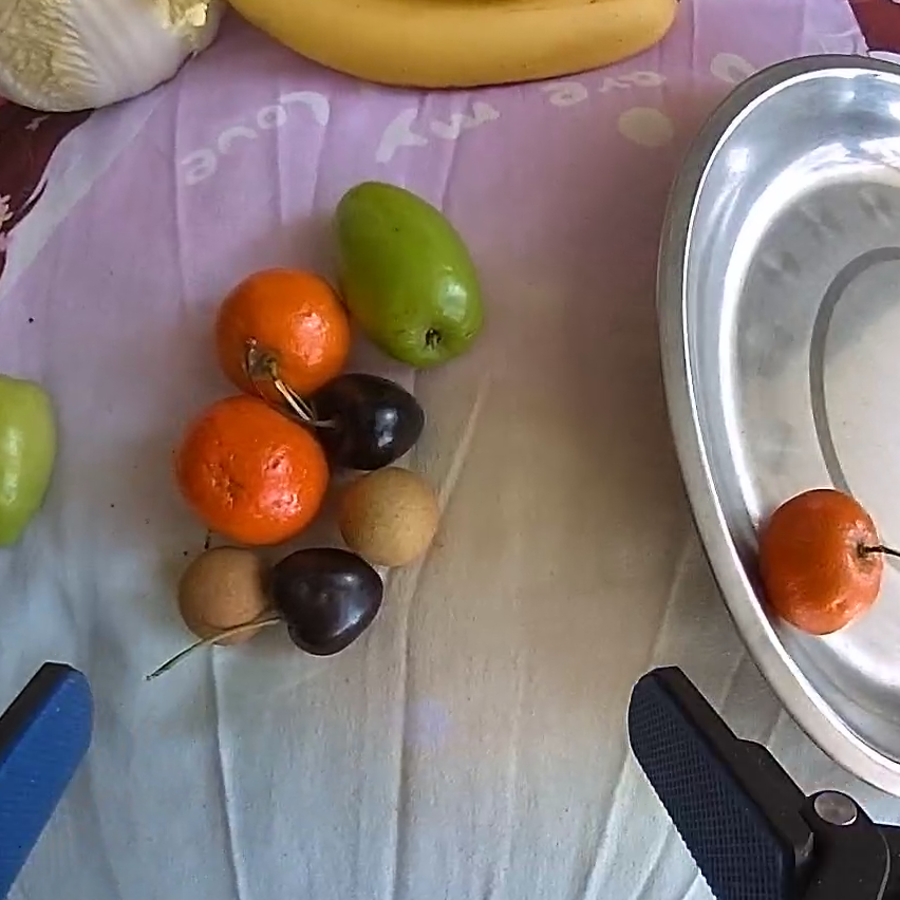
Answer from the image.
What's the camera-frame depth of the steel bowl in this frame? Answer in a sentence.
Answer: The steel bowl sits about 16.0 cm away.
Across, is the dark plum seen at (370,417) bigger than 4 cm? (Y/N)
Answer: N
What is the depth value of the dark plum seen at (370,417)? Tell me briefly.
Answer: Close to 16.4 cm.
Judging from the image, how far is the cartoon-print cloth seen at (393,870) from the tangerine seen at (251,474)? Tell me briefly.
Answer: approx 11.5 cm
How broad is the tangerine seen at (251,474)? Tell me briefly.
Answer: Around 3.8 cm, I'd say.
